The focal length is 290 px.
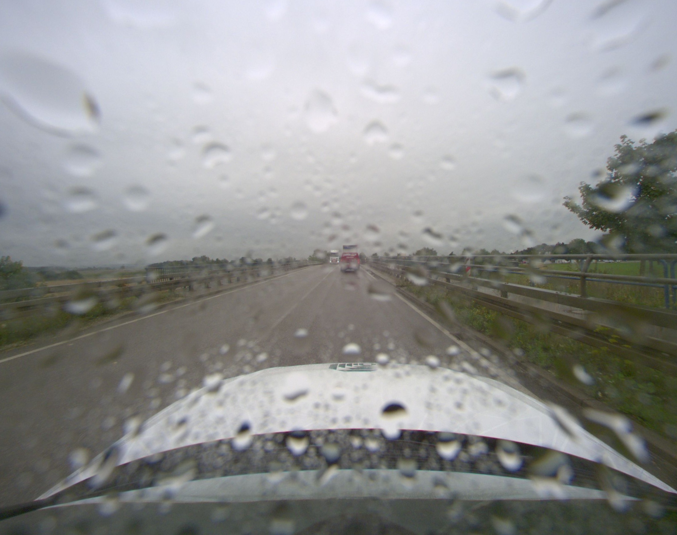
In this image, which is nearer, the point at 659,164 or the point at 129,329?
the point at 129,329

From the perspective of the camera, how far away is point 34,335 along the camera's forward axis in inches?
236

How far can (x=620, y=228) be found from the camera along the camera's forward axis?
10.6m

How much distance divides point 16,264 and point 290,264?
22.9 metres

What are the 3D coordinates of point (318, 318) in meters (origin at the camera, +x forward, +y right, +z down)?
(7.22, -0.51, 1.24)

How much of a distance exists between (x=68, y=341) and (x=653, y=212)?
1729 cm

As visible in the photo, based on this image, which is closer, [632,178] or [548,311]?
[548,311]

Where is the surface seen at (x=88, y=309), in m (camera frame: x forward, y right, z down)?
(7.71, -6.45, 1.07)

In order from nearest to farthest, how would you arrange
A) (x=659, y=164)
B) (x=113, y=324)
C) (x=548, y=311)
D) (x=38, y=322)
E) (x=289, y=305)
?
(x=548, y=311) < (x=38, y=322) < (x=113, y=324) < (x=289, y=305) < (x=659, y=164)

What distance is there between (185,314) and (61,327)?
238 cm

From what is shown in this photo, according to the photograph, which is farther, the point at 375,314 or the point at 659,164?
the point at 659,164

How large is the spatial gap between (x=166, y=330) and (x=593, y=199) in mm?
16190

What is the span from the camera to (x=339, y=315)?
734cm

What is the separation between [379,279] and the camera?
747 inches

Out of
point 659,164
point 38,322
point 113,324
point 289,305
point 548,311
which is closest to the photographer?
point 548,311

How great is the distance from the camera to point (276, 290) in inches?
514

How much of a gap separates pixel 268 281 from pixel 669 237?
18.4 meters

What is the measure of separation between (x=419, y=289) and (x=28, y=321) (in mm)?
9969

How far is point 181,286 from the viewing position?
11.2 meters

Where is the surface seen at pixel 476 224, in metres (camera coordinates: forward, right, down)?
(13.11, 6.43, -1.97)

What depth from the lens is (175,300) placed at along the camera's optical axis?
10.0 meters

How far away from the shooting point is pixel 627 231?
10518 millimetres

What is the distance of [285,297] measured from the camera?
1106 centimetres
